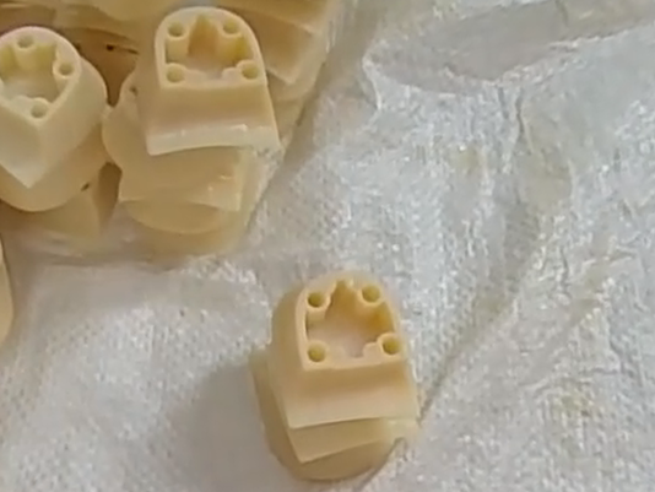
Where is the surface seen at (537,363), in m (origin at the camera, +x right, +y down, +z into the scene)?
(0.068, 0.039, 0.295)

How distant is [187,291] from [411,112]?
0.366ft

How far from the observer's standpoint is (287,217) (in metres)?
0.306

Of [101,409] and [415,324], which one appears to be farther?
[415,324]

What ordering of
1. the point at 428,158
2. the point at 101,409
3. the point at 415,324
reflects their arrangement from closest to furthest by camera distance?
1. the point at 101,409
2. the point at 415,324
3. the point at 428,158

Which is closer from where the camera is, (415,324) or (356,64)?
(415,324)

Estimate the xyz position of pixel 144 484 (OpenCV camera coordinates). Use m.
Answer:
(-0.057, 0.074, 0.261)

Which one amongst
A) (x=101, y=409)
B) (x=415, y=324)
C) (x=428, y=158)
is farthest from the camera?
(x=428, y=158)

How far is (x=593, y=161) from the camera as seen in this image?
0.338 m

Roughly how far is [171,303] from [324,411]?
0.073 metres

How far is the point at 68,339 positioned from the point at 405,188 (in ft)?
0.432

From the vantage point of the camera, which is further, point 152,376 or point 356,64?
point 356,64

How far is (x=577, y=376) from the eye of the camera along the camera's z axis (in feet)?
0.983

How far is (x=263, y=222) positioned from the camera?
0.307 meters

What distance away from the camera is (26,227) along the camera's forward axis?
0.973 ft

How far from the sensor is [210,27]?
0.253 meters

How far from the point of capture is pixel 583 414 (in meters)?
0.294

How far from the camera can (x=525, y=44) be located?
35.8 cm

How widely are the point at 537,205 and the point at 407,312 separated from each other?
65mm

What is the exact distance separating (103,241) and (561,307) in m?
0.158

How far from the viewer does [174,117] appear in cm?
24.4

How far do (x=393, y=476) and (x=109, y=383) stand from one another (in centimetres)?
9.4

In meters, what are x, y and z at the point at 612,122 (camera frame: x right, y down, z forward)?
(0.107, -0.046, 0.350)
